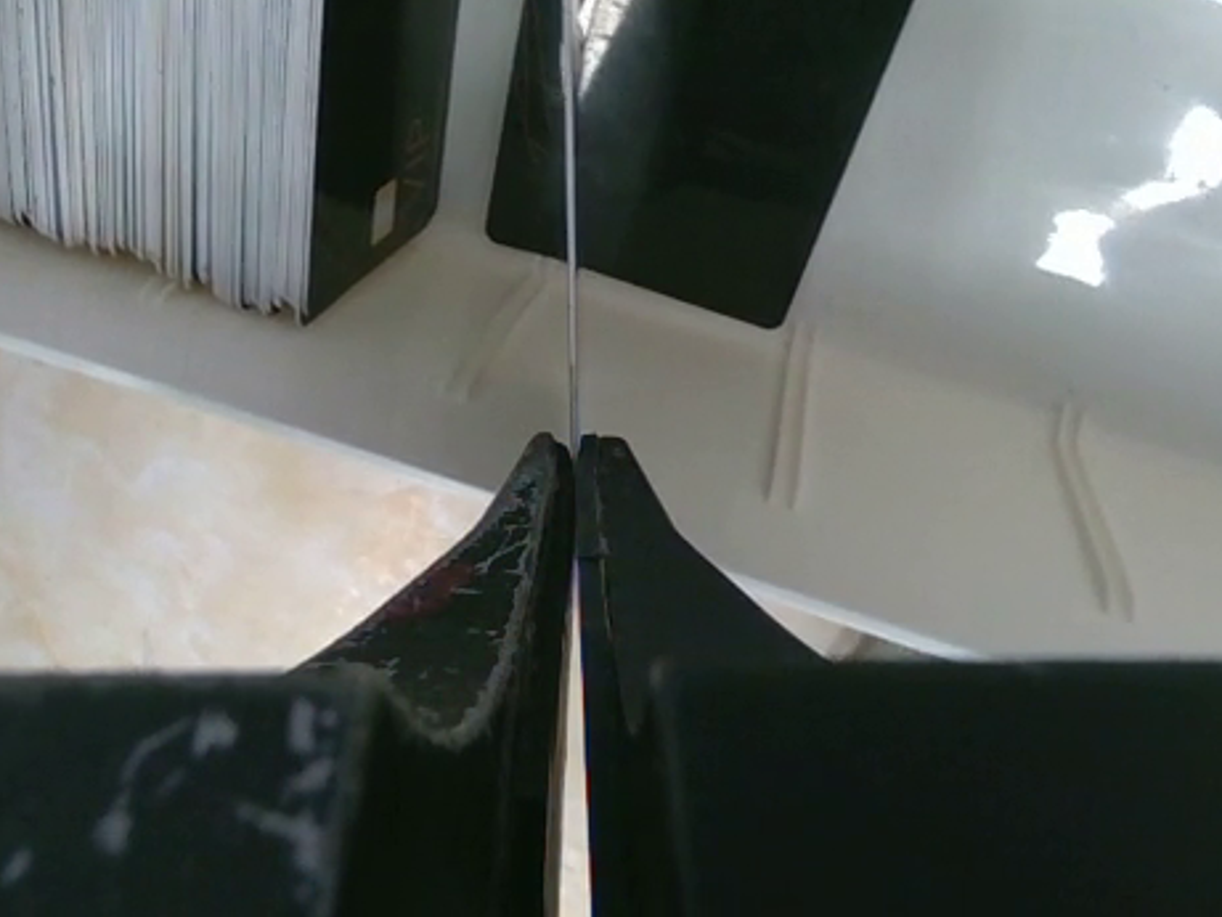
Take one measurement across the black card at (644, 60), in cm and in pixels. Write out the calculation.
Actual span ≈ 6.5 cm
Endpoints: (524, 25), (859, 124)
Span in pixels = sqrt((859 - 524)^2 + (124 - 25)^2) = 349 px
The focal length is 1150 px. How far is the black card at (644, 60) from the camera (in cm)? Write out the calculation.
Distance from the camera = focal length * actual span / span in pixels = 1150 * 6.5 / 349 = 21.4 cm
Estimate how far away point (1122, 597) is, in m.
0.18
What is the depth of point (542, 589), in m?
0.09
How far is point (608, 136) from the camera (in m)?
0.22
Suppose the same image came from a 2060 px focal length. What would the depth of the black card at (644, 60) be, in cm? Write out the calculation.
Distance from the camera = focal length * actual span / span in pixels = 2060 * 6.5 / 349 = 38.4 cm
